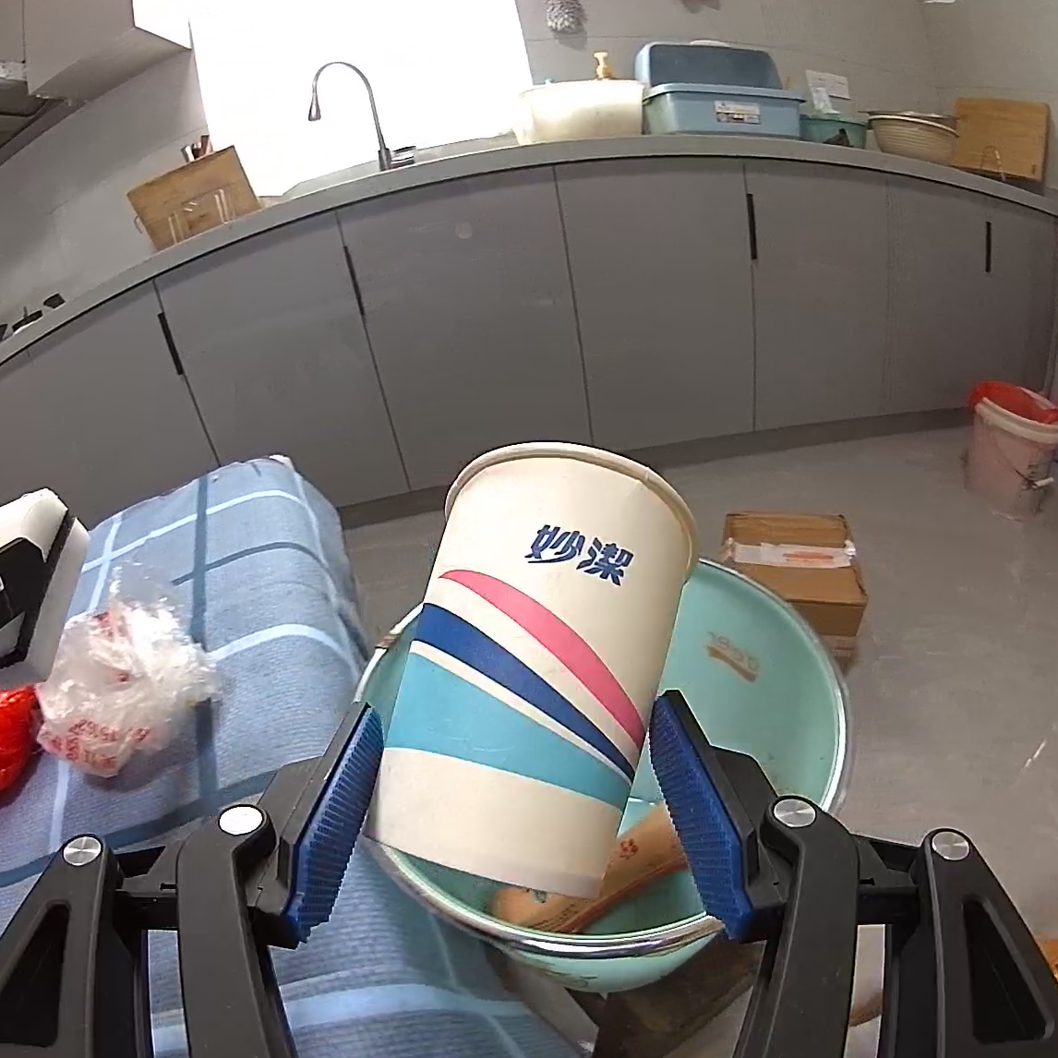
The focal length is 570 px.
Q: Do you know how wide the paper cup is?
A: A grasp on the paper cup requires a jaw opening of about 2.0 inches.
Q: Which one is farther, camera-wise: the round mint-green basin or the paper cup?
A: Depth comparison of the round mint-green basin and the paper cup: the farther is the round mint-green basin.
